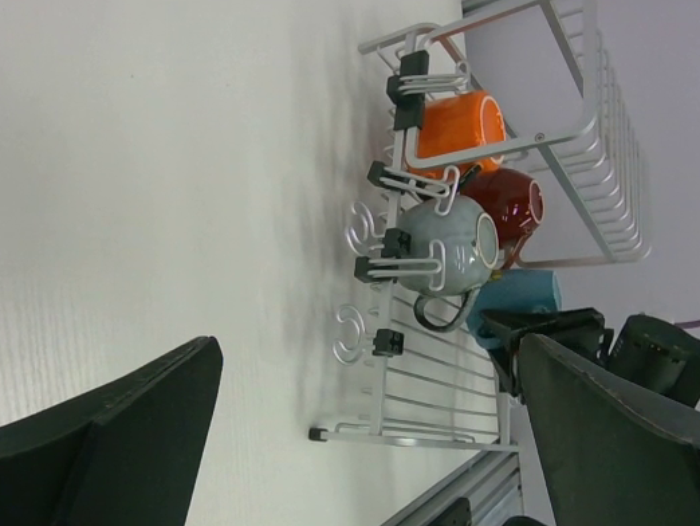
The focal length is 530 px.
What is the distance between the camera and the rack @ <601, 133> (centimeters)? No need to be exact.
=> about 43 cm
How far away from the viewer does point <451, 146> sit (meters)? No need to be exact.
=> about 0.52 m
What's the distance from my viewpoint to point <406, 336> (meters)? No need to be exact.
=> about 0.61 m
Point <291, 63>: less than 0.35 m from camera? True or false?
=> false
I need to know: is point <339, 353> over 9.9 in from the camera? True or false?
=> true
